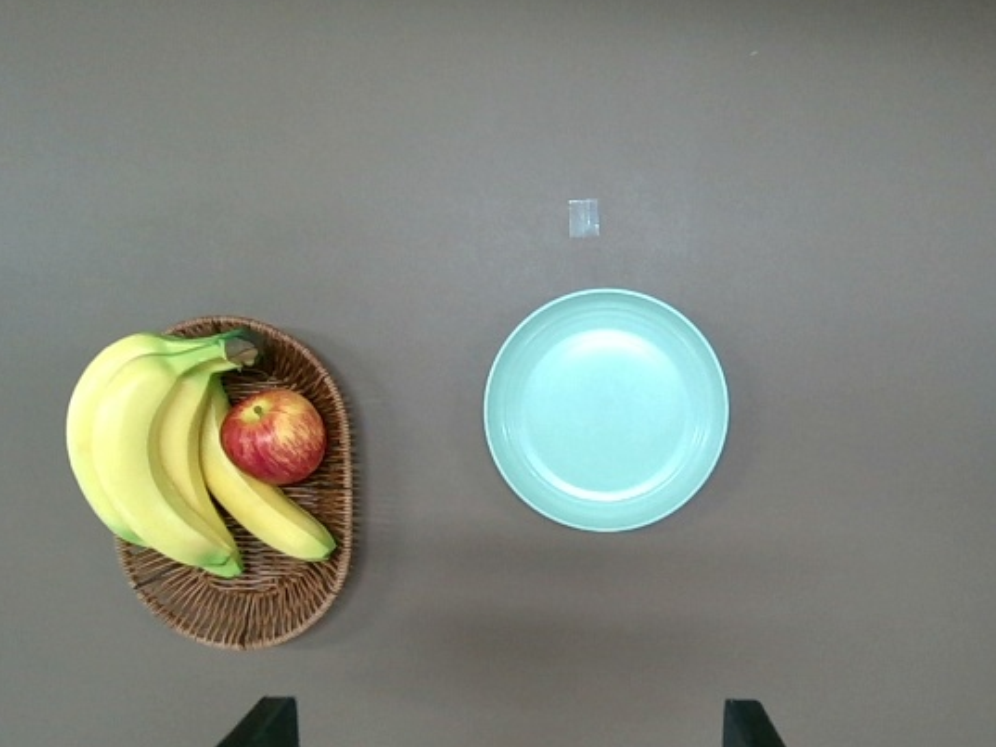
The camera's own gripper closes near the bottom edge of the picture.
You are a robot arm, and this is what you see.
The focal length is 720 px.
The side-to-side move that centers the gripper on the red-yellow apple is 20.9cm left.
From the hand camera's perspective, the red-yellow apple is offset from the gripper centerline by 3.5cm up.
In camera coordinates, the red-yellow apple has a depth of 55.4cm.
